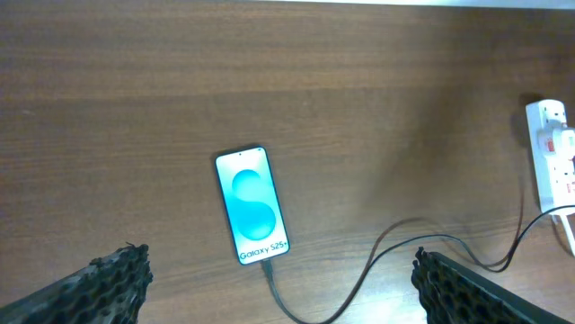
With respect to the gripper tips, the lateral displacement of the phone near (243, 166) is 6.5 cm to the left.
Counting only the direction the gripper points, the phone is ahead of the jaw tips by 30.4 cm.
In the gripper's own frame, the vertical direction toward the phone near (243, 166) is down.
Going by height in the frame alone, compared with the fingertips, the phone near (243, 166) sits higher.
